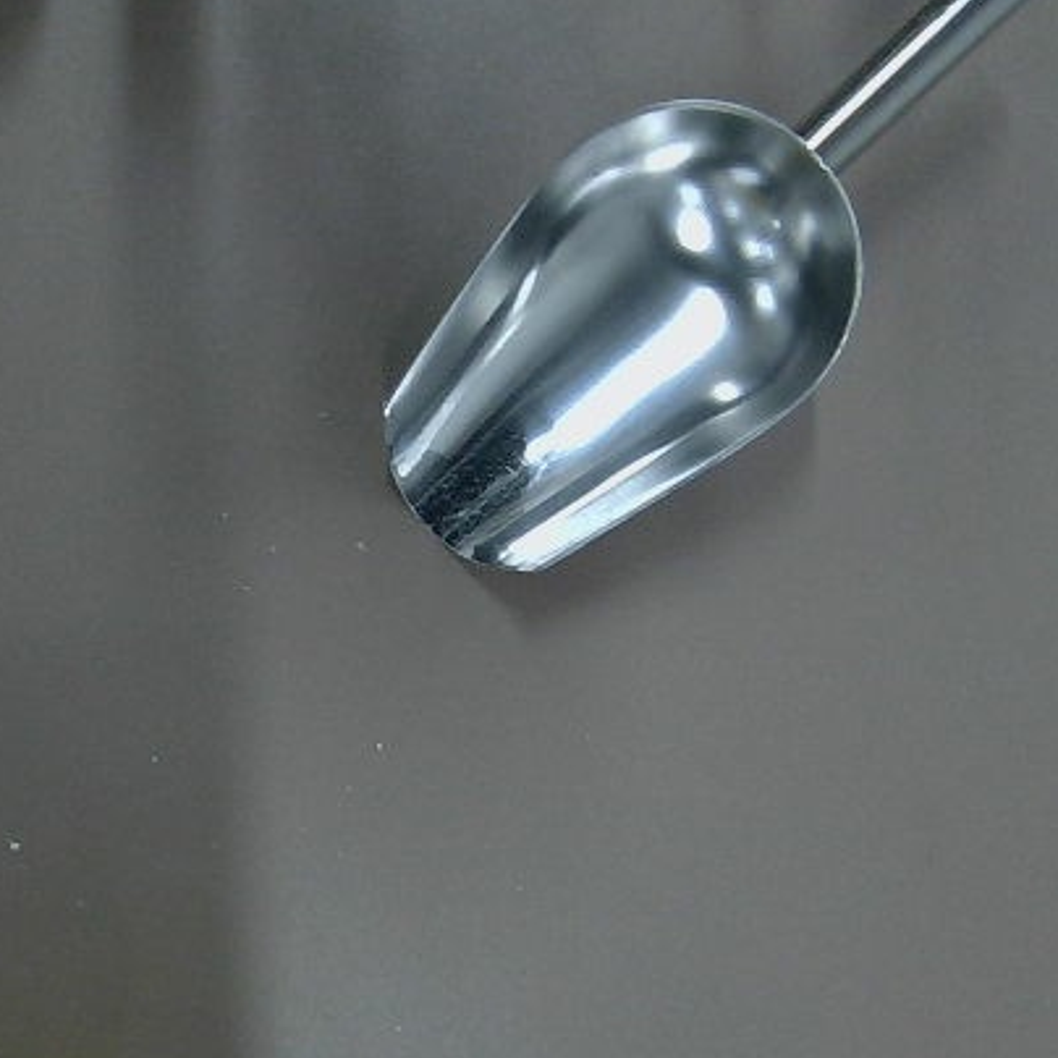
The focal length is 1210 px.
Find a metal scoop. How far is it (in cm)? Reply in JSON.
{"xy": [632, 328], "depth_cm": 35.8}
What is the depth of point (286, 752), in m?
0.38
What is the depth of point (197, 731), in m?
0.38
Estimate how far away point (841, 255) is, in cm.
34.0
